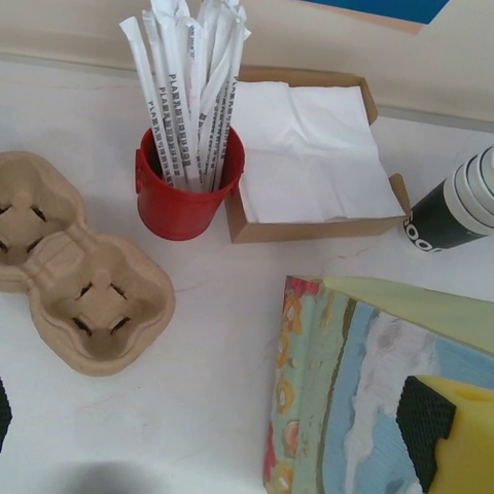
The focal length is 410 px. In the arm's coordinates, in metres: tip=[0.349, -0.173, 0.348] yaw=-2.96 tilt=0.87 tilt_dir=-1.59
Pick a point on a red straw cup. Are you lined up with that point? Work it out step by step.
Red straw cup: at (176, 215)
Spot straight below the gripper: (125, 413)
Error right in the image ≈ 0.038 m
Error up in the image ≈ 0.182 m
Image right, in the arm's axes = (cos(yaw), sin(yaw)) = (cos(-2.96), sin(-2.96)) = (-0.984, -0.181)
Image up, in the arm's axes = (-sin(yaw), cos(yaw)) = (0.181, -0.984)
Move = error right * image right + error up * image up = 0.038 * (-0.984, -0.181) + 0.182 * (0.181, -0.984) = (-0.004, -0.186) m
Target = tip + move = (0.349, -0.173) + (-0.004, -0.186) = (0.345, -0.359) m
Distance to move = sqrt((-0.004)^2 + (-0.186)^2) = 0.186 m
Lined up (within 0.02 m)? 0.186 >= 0.02, so no
